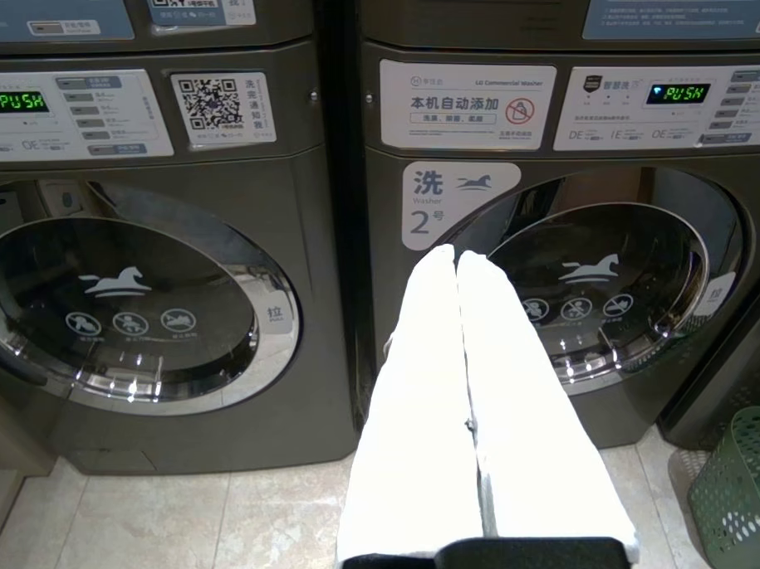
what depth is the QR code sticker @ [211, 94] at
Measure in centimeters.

59.9

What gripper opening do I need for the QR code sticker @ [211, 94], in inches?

2.4

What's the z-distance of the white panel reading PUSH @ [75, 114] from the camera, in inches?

23.4

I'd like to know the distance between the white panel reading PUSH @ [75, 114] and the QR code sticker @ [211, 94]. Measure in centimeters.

14.9

